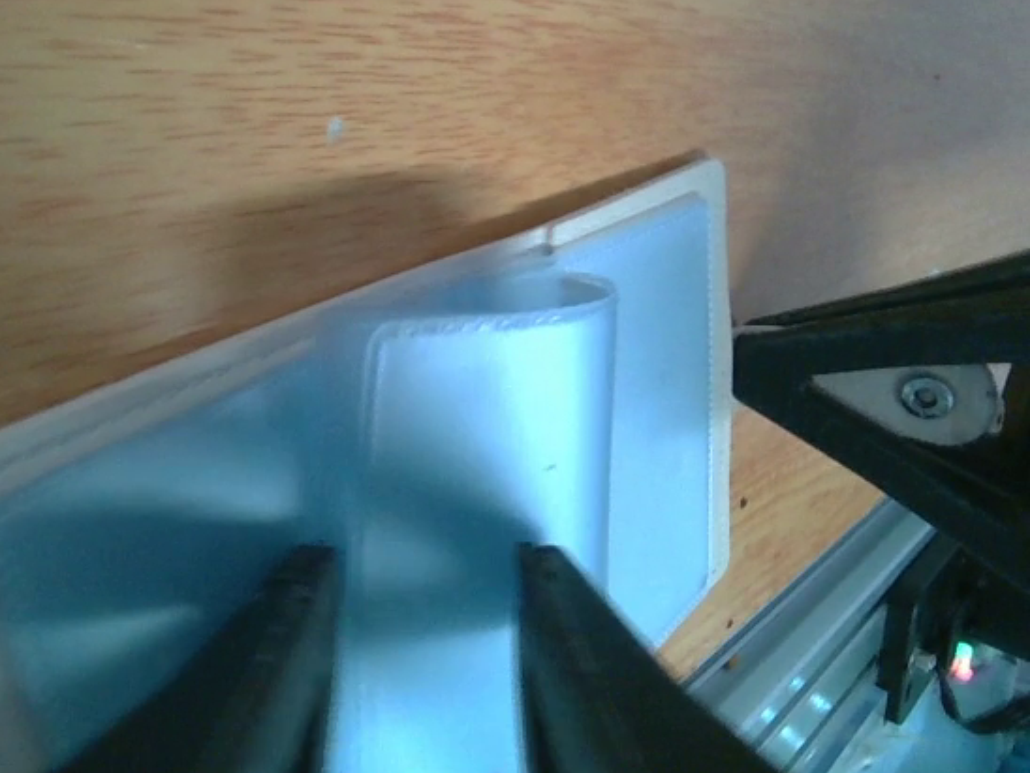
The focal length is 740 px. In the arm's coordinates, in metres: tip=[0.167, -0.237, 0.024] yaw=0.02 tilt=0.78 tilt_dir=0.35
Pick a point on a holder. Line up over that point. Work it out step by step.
Holder: at (485, 425)
Going straight down, the gripper lands at: (398, 568)
Gap right in the picture ~ 0.013 m
Gap up in the picture ~ 0.018 m
Picture right, in the arm's axes = (cos(yaw), sin(yaw)) = (cos(0.02), sin(0.02)) = (1.000, 0.020)
Picture up, in the arm's axes = (-sin(yaw), cos(yaw)) = (-0.020, 1.000)
Move = gap right * picture right + gap up * picture up = 0.013 * (1.000, 0.020) + 0.018 * (-0.020, 1.000) = (0.013, 0.018) m
Target = tip + move = (0.167, -0.237) + (0.013, 0.018) = (0.180, -0.219) m
Distance to move = sqrt(0.013**2 + 0.018**2) = 0.022 m
Already lined up (within 0.02 m)? 0.022 >= 0.02, so no
